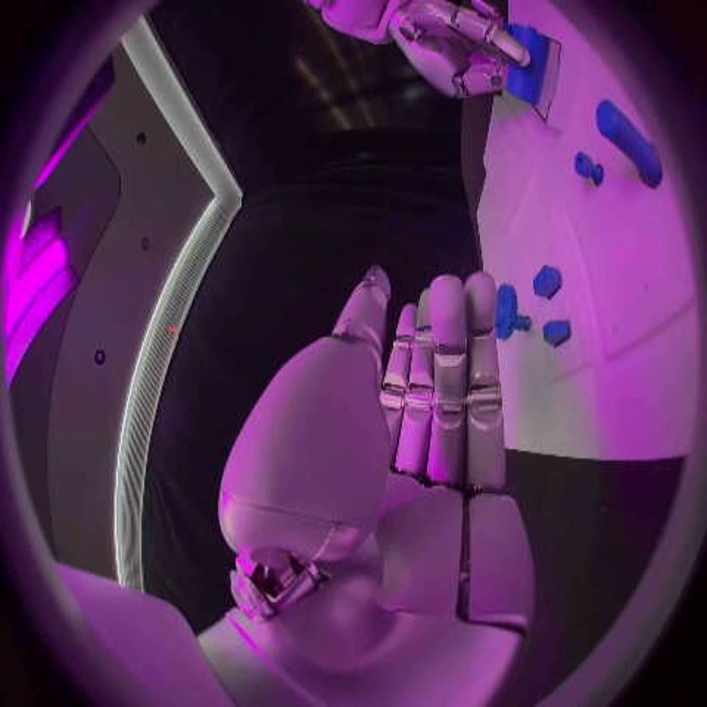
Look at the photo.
camera proximity the point at [357, 178] vs the point at [501, 236]: The point at [501, 236]
est. distance the point at [206, 177] to the point at [277, 339]: 157.1 cm
range to the point at [277, 339]: 85.6 cm
distance from camera to the point at [231, 329]: 97.9 cm
lens-to-point at [264, 201] distance: 126.8 cm
distance the point at [177, 376] to the point at [501, 236]: 169.0 cm
